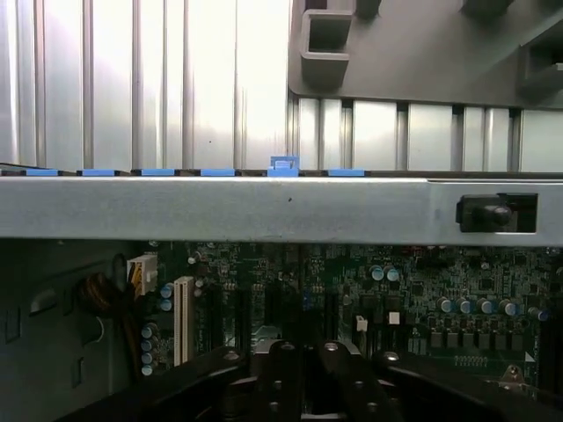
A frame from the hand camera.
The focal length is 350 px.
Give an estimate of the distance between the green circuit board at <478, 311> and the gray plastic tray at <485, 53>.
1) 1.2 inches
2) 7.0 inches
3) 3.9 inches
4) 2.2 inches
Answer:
2)
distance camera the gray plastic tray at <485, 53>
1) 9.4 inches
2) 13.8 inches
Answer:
1)
